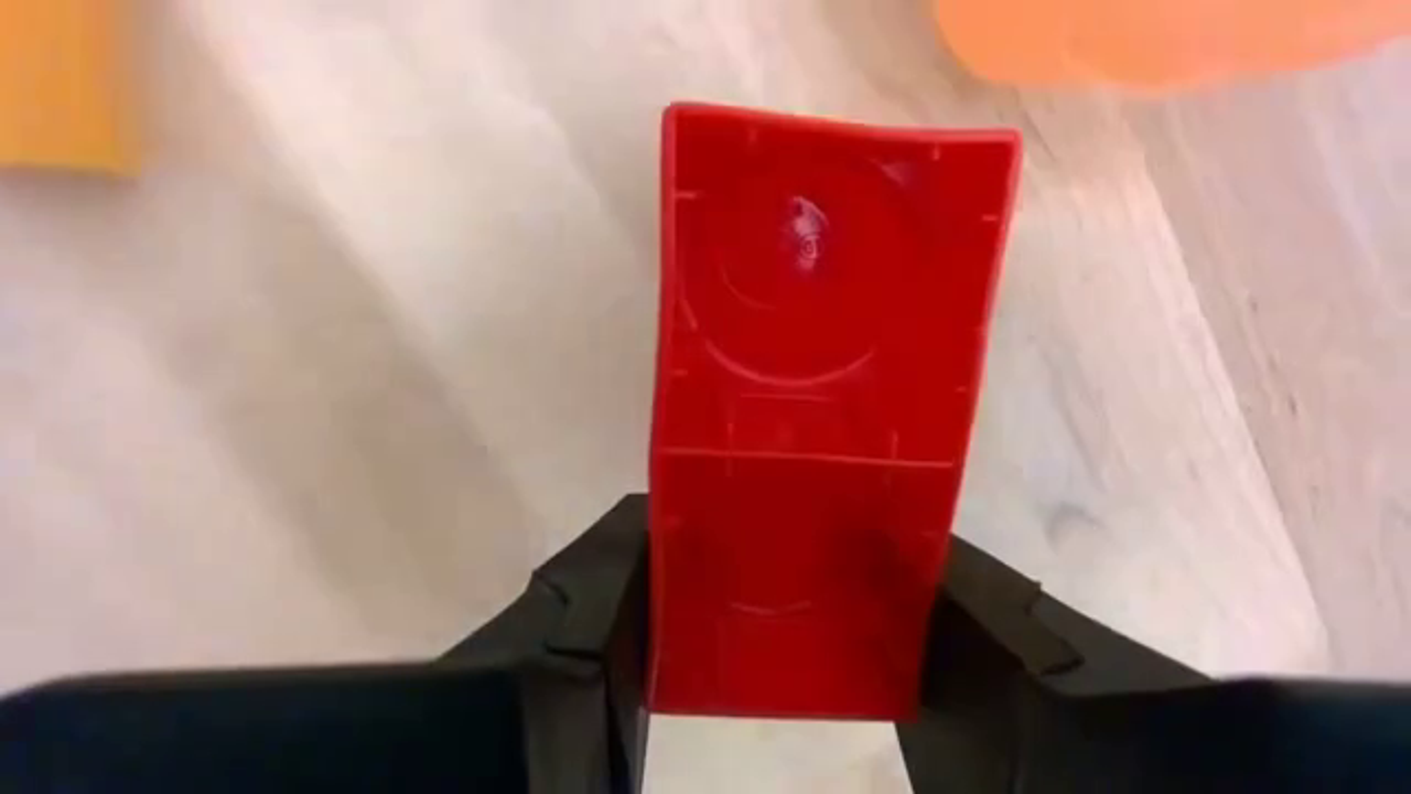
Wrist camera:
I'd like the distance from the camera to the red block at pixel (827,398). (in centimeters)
~7.2 centimeters
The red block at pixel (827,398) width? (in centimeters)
~3.2 centimeters
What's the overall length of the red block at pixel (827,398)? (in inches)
~2.5 inches
